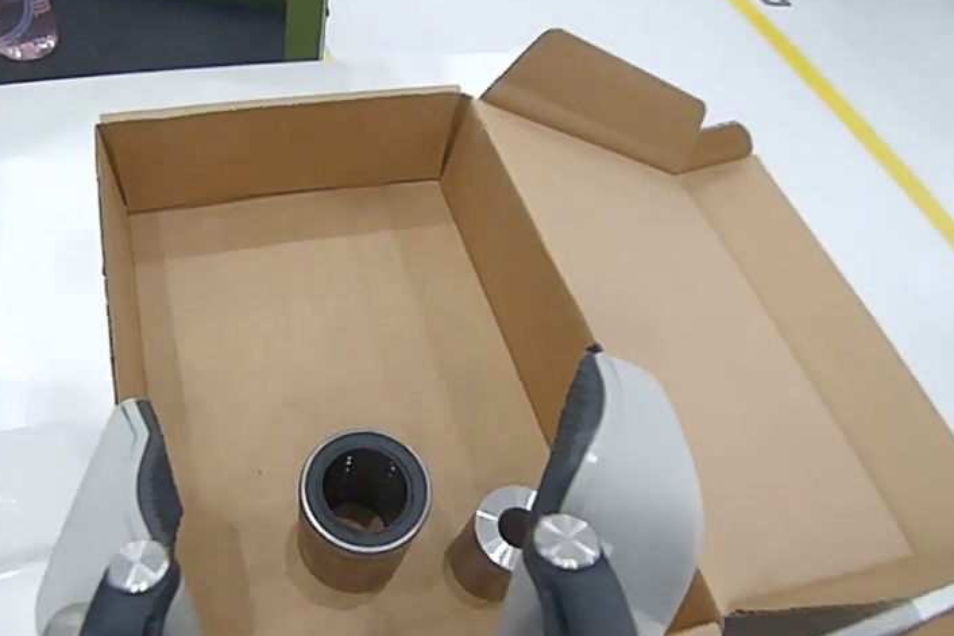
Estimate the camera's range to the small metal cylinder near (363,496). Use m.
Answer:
Looks like 0.284 m.
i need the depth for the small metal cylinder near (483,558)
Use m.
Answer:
The small metal cylinder near (483,558) sits about 0.270 m away.
